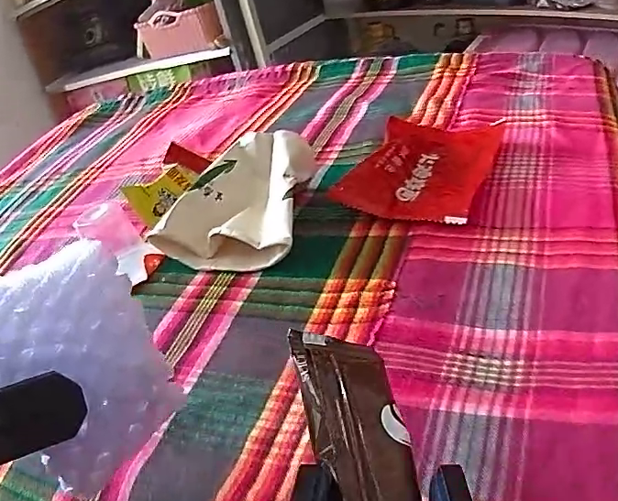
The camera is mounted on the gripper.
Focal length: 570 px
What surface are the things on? A colourful plaid cloth
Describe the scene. Several packets and a piece of cream cloth lie on a bright plaid covering. A gripper is at the bottom edge near a brown packet, with white bubbly plastic at the left. Shelves holding various items, including a pink basket, are in the background.
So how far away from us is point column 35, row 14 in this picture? 1336 millimeters
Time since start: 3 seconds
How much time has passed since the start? 3 seconds
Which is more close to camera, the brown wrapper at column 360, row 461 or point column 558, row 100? The brown wrapper at column 360, row 461
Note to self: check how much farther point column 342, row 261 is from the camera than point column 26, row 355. 128 millimeters
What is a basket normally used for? Holding or storing things
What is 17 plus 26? 43
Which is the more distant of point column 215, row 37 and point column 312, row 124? Point column 215, row 37
